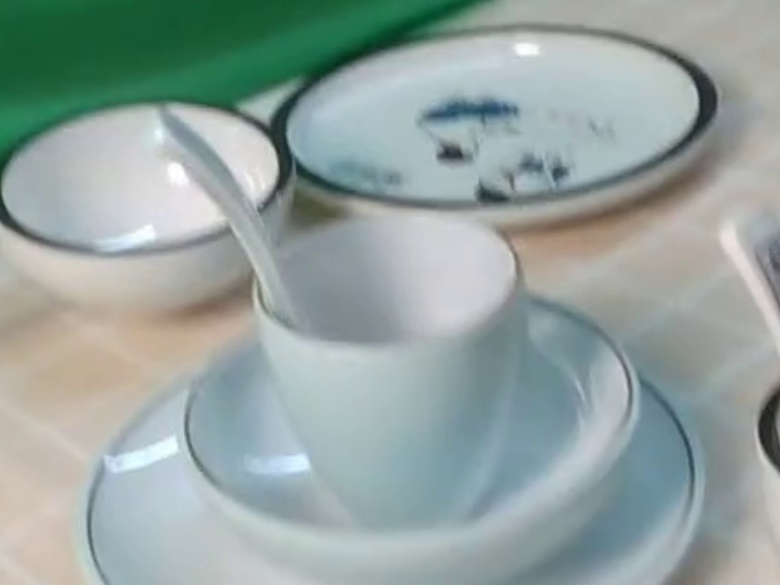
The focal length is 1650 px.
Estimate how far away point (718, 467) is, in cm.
49.8
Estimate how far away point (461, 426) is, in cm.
44.2
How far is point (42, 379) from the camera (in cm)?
58.6
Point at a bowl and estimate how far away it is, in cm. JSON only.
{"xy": [152, 269], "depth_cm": 56.7}
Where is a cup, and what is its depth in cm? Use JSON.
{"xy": [404, 278], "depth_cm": 47.7}
